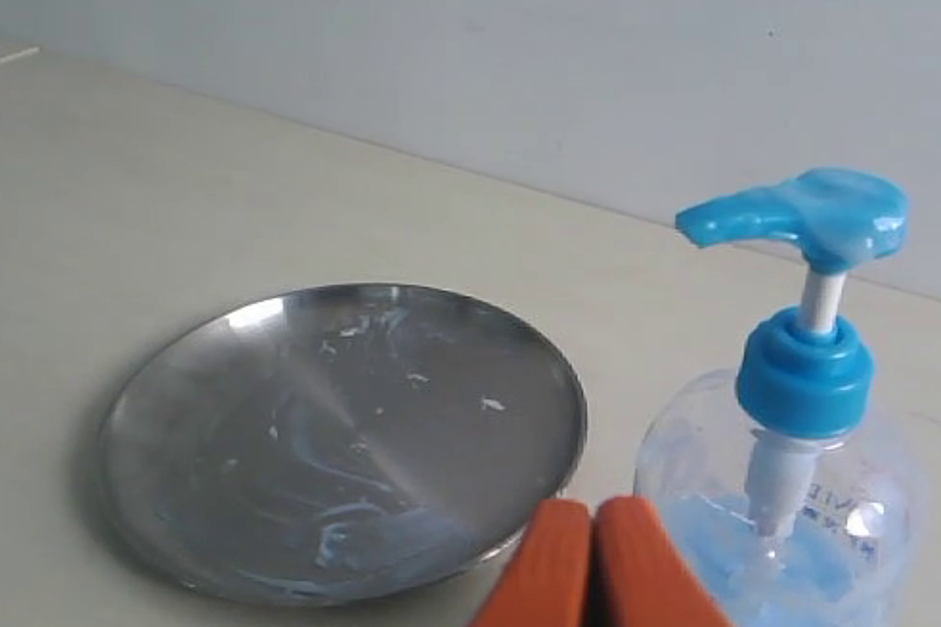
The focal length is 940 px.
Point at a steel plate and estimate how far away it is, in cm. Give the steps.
Position in the image: (339, 438)
Edges: (100, 465), (586, 424)
Size in the image = sqrt((586 - 100)^2 + (465 - 424)^2) = 488 px
Physical size: about 25.6 cm
Depth = focal length * physical size / size in the image = 940 * 25.6 / 488 = 49.3 cm
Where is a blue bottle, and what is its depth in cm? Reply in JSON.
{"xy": [792, 518], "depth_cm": 26.2}
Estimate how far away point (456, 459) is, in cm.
52.5
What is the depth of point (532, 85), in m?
0.74
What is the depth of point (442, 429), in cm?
54.4
